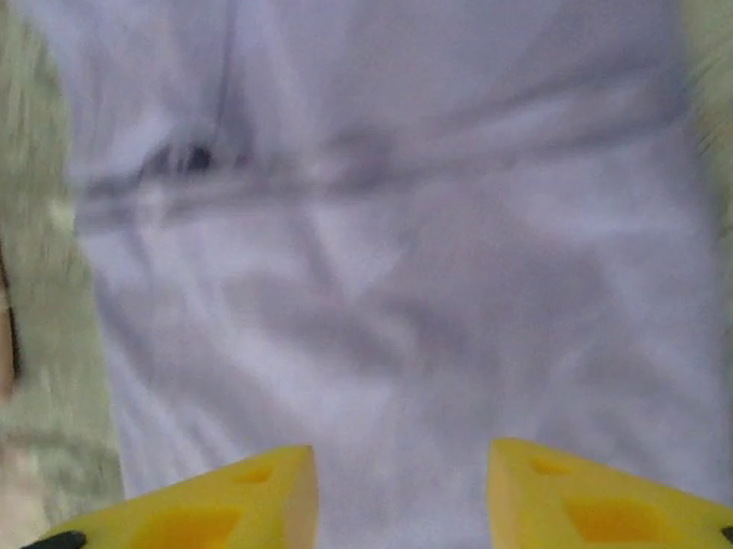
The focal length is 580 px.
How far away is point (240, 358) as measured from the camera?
251mm

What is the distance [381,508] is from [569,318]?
108 mm

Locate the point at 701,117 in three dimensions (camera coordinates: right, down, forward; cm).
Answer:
(8.0, -3.8, 13.3)

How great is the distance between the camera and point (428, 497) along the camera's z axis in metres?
0.208

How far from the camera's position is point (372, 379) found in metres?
0.211

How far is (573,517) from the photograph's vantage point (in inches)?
2.77

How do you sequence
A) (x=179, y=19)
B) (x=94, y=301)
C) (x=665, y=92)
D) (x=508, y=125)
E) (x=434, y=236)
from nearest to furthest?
(x=665, y=92), (x=508, y=125), (x=434, y=236), (x=179, y=19), (x=94, y=301)

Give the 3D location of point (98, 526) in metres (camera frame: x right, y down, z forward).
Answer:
(-0.031, 0.029, 0.069)

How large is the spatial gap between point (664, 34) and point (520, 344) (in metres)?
0.093

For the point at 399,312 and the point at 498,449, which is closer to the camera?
the point at 498,449

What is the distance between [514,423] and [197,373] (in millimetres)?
153

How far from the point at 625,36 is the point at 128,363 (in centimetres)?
27.0

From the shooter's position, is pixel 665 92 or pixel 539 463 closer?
pixel 539 463

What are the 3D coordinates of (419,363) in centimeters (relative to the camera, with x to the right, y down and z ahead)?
(1.8, 3.0, 19.7)

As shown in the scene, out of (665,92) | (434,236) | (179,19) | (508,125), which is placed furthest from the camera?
(179,19)

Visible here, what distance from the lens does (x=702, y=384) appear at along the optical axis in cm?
14.6

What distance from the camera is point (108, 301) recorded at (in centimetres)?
30.1

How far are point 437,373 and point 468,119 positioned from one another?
0.274 feet

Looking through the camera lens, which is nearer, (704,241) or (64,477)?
(704,241)

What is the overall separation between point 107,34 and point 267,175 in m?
0.109

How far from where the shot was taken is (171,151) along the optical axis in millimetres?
247

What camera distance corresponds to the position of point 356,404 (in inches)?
8.59

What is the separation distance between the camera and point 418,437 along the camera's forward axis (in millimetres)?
205
